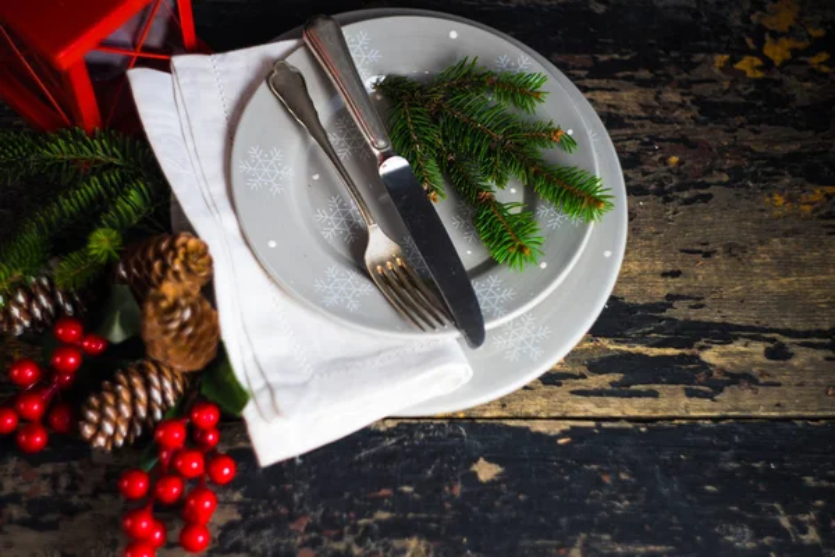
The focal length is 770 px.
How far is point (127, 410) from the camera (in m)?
0.562
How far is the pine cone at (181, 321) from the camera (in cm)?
52.3
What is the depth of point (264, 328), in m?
0.582
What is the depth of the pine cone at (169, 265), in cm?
53.4
